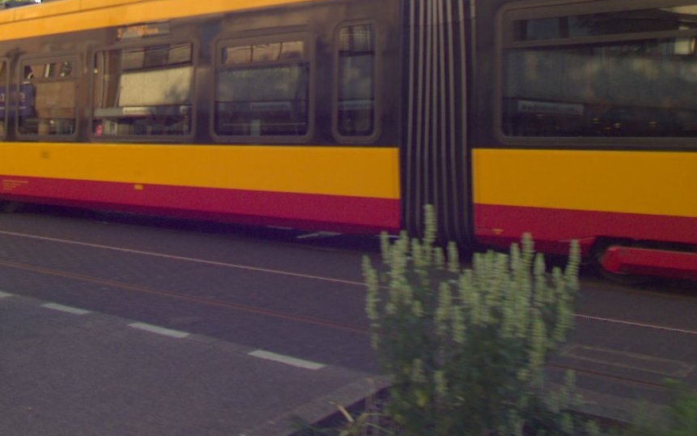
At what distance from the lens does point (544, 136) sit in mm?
7583

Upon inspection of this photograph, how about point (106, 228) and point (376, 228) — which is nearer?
point (376, 228)

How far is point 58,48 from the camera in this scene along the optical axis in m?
11.0

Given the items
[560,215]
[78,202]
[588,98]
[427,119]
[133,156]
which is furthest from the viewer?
[78,202]

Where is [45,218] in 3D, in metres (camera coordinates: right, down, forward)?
(-4.55, 0.04, 11.74)

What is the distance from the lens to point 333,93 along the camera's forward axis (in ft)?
33.9

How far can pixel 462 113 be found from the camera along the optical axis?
811 centimetres

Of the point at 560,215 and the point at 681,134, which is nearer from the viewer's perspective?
the point at 681,134

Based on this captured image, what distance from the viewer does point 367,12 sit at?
8526mm

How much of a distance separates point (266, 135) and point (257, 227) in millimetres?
2244

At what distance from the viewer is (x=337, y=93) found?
1030 cm

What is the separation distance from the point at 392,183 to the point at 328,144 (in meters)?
0.85

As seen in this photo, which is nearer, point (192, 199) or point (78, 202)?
point (192, 199)

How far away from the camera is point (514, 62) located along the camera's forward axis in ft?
25.6

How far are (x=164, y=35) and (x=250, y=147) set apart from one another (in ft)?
6.46

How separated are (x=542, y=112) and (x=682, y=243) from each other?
1.50m

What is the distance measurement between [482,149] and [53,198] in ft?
21.8

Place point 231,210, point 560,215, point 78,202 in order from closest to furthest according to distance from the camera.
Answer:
1. point 560,215
2. point 231,210
3. point 78,202

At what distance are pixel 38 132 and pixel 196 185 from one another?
124 inches

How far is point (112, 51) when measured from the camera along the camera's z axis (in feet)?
34.7

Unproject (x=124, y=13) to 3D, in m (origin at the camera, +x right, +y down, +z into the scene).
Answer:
(-3.00, -2.65, 10.37)

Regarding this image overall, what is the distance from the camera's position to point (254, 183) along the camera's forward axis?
30.8 ft

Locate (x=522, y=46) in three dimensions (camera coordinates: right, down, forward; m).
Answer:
(1.56, -1.53, 7.55)
